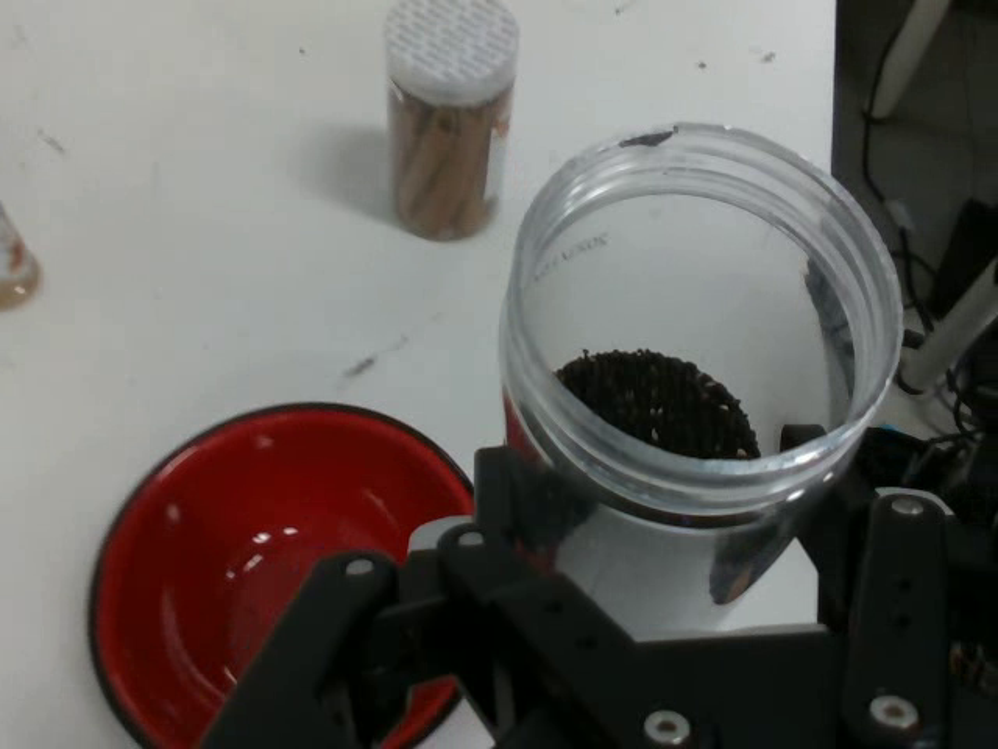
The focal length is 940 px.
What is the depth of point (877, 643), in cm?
10.8
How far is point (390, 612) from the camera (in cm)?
13.2
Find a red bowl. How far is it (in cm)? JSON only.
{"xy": [286, 487], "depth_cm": 41.7}
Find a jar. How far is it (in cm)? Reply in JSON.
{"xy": [448, 47], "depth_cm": 43.6}
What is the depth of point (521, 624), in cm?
11.2
